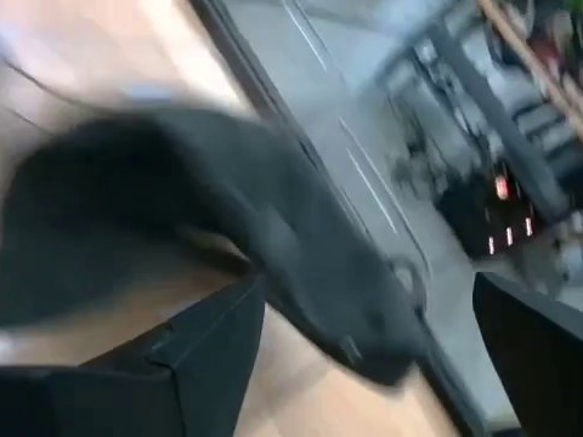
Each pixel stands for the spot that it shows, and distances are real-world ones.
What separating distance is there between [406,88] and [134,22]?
256.8 centimetres

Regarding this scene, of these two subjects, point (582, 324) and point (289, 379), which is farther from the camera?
point (289, 379)

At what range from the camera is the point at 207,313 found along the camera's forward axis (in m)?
0.080

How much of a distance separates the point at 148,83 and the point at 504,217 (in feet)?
7.445

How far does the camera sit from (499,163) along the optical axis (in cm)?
217.7

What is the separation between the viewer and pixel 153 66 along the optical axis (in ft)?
1.219

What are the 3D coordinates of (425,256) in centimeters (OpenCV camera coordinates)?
(70.8, 20.1, 199.2)

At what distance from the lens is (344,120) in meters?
2.108

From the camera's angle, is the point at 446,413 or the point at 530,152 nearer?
the point at 446,413

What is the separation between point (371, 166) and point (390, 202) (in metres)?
0.216

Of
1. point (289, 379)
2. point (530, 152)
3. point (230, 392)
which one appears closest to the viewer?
point (230, 392)

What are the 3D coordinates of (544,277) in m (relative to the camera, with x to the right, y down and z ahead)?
(1.769, 0.411, 2.552)

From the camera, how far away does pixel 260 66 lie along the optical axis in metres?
0.422

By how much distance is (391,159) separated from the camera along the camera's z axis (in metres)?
2.227

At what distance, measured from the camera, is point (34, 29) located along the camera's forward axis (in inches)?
12.53

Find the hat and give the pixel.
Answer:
(243, 219)

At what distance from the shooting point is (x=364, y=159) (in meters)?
2.052

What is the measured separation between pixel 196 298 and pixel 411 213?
1975 millimetres
